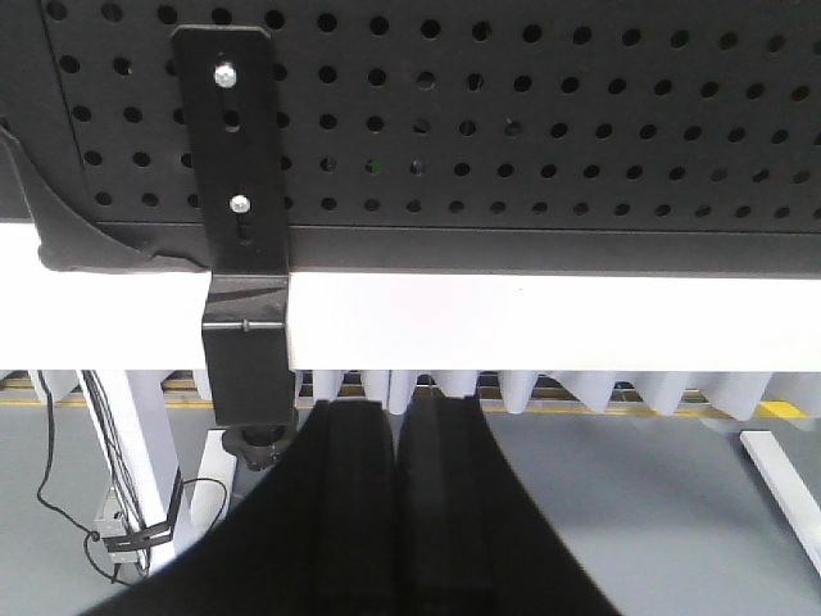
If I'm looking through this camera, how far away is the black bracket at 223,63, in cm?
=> 20.6 cm.
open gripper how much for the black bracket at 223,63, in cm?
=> 3.1 cm.
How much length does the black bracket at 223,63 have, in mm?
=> 150 mm.
